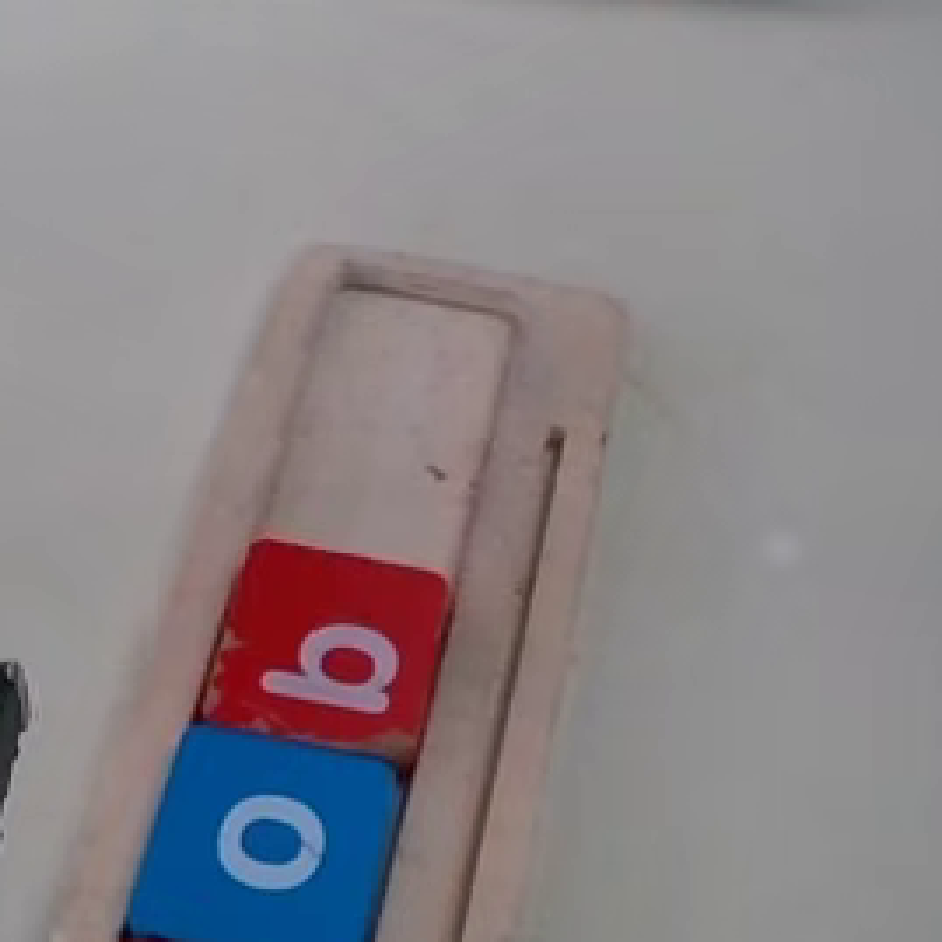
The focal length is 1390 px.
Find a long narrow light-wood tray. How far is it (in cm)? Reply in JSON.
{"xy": [421, 407], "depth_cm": 22.7}
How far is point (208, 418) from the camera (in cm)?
22.6
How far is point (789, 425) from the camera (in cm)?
22.8
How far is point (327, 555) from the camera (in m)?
0.206
